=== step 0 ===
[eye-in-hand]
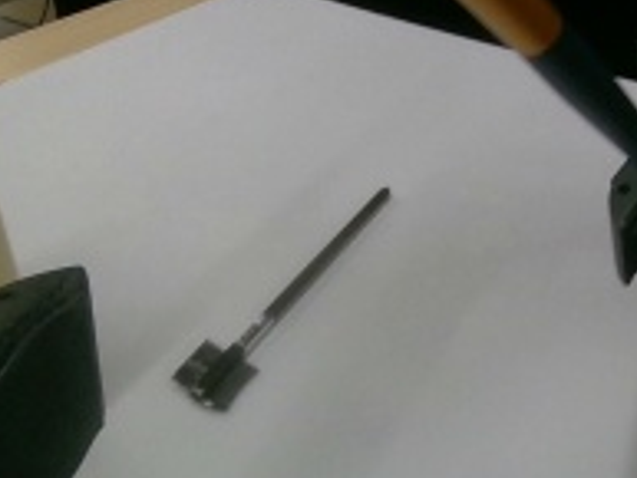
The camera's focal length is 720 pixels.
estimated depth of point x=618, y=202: 16.0 centimeters.
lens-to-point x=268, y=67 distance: 49.6 centimeters.
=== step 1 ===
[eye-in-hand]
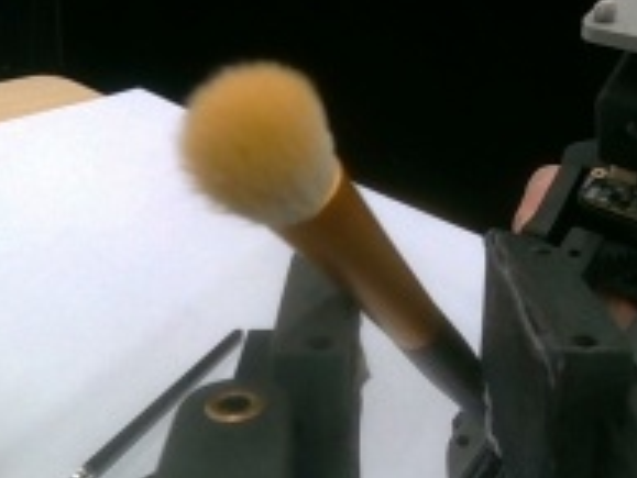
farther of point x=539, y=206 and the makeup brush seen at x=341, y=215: Point x=539, y=206.
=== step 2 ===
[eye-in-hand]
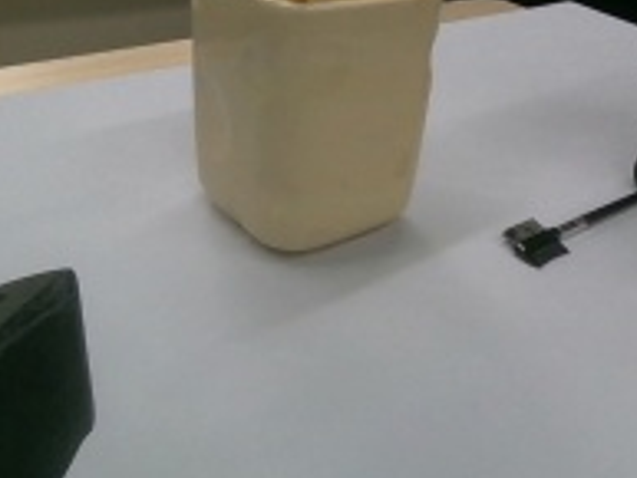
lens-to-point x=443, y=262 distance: 31.7 centimeters.
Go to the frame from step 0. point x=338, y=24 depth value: 56.2 centimeters.
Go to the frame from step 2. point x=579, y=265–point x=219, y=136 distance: 17.1 centimeters.
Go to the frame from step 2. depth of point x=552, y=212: 35.9 centimeters.
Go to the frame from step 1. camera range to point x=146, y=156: 52.3 centimeters.
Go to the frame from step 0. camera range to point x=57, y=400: 8.2 centimeters.
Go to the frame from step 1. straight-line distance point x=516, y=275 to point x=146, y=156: 46.0 centimeters.
